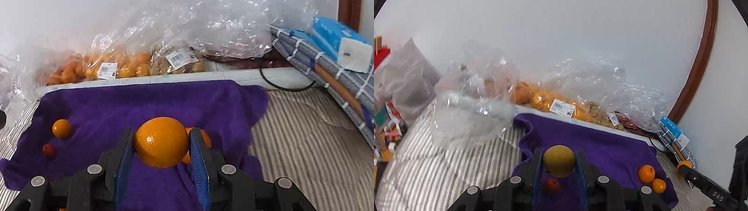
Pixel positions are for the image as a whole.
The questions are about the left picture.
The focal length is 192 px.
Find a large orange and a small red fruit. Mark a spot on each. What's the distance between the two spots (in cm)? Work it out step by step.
Large orange: at (162, 142), depth ≈ 10.3 cm
Small red fruit: at (48, 150), depth ≈ 24.8 cm
Gap across the image ≈ 18.9 cm
Depth gap = 24.8 - 10.3 = 14.5 cm
Straight-line distance = √(gap across the image² + depth gap²) = √(18.9² + 14.5²) = 23.8 cm
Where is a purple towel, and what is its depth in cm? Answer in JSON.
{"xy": [102, 112], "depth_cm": 32.1}
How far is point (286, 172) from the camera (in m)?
0.170
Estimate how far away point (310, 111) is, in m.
0.228
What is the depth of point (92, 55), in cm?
45.0
